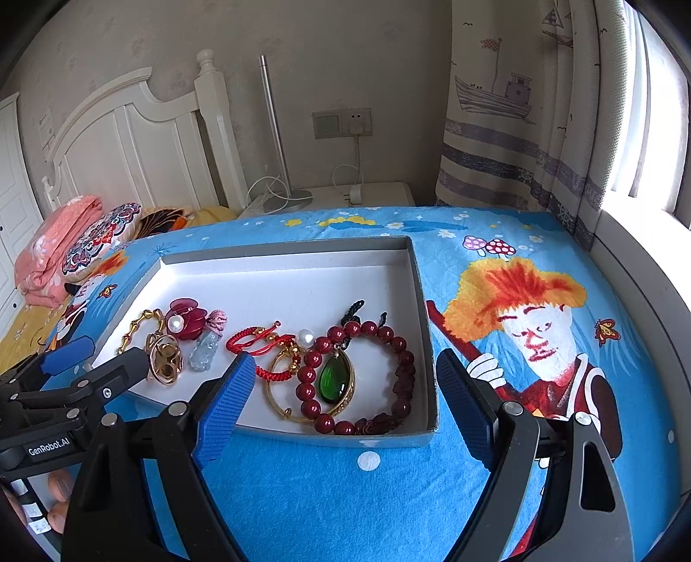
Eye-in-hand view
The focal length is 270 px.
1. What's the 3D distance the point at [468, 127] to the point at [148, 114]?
Roughly 40.2 in
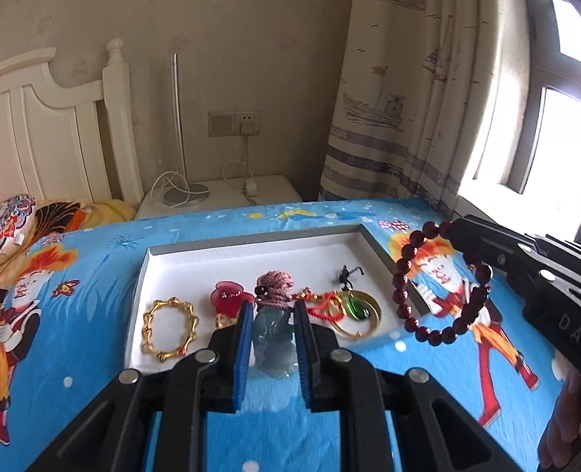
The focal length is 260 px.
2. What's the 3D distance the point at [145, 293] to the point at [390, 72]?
Roughly 27.8 in
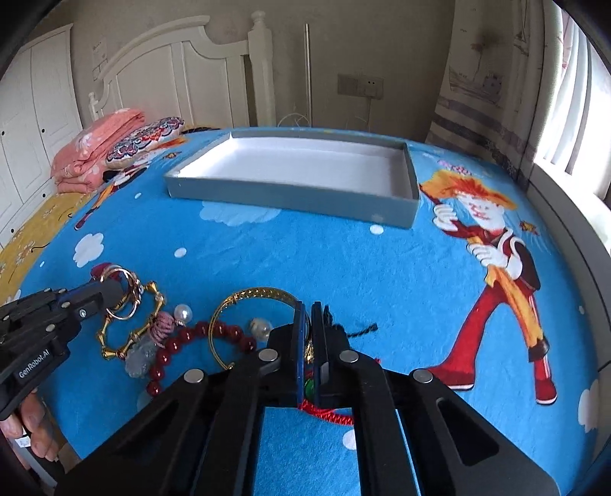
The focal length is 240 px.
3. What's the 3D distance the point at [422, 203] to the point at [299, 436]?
Roughly 9.9 in
